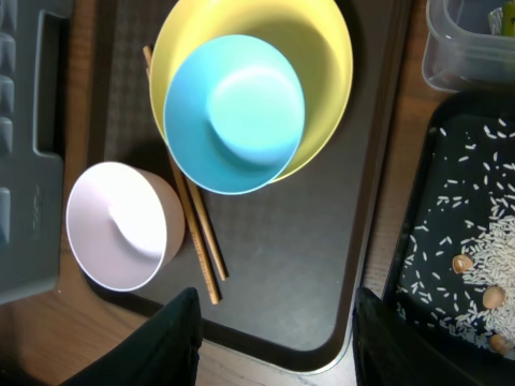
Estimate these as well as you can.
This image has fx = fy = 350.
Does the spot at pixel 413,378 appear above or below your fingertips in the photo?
below

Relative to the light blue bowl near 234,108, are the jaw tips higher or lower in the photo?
lower

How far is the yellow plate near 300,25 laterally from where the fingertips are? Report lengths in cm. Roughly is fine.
2 right

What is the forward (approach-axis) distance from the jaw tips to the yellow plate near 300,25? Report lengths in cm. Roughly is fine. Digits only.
25

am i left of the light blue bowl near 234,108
no

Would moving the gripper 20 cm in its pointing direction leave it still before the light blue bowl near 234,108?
yes

